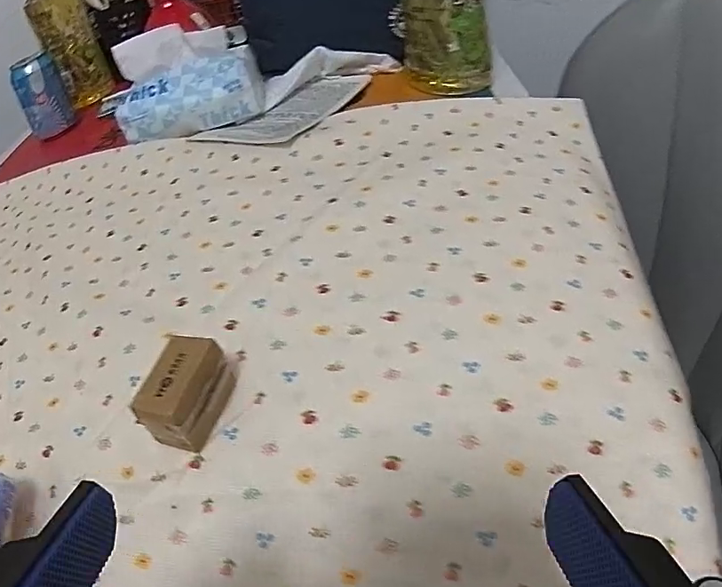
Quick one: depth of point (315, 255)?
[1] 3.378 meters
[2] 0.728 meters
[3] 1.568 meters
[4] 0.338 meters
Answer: 4
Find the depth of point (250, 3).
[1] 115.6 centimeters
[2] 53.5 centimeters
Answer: 2
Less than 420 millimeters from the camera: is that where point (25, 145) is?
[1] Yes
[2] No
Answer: 2
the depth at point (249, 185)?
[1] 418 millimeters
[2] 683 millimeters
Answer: 1
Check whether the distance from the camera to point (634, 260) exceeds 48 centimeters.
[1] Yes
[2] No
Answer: 2
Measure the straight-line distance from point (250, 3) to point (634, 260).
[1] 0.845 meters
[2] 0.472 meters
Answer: 2
